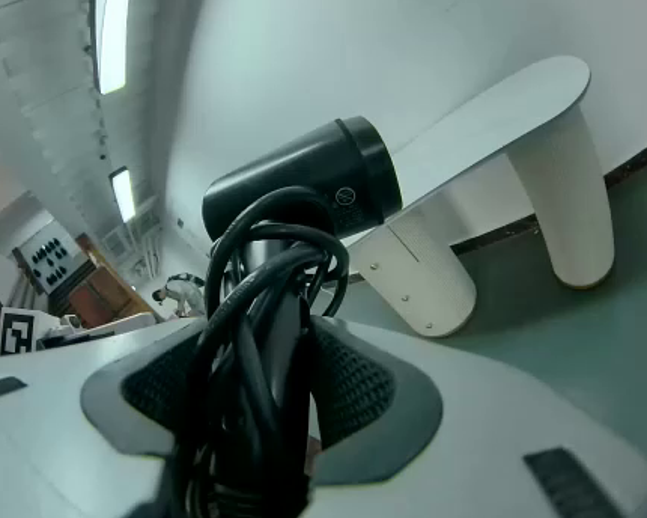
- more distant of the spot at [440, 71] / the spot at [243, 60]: the spot at [243, 60]
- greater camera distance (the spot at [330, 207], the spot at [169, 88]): the spot at [169, 88]
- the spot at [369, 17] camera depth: 65 cm
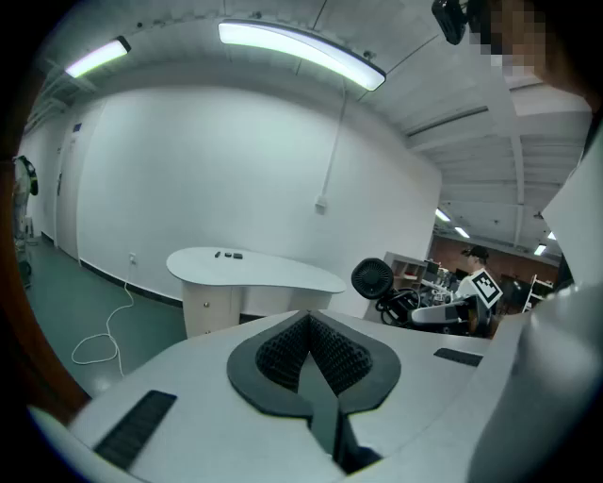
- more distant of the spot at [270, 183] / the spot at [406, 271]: the spot at [406, 271]
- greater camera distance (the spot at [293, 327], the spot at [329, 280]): the spot at [329, 280]
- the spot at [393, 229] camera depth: 160 cm
